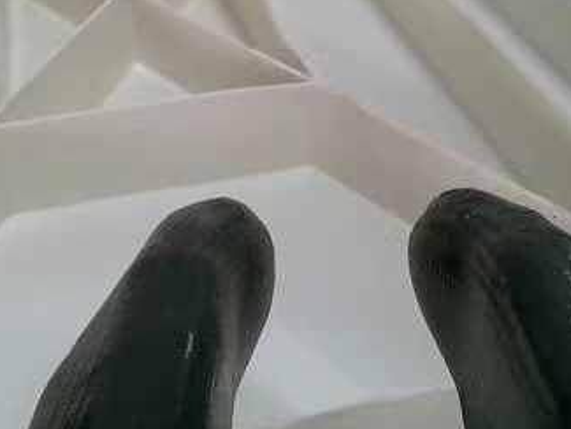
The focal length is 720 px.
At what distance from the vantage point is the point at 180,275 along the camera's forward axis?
0.07 m

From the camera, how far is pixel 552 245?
7.4 centimetres

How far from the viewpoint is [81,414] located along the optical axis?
0.199ft

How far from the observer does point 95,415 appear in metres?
0.06

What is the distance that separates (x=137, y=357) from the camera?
64 mm

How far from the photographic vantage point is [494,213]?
0.275ft

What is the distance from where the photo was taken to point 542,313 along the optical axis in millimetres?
66

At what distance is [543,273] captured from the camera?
0.07 meters

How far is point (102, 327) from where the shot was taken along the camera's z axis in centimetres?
6.9
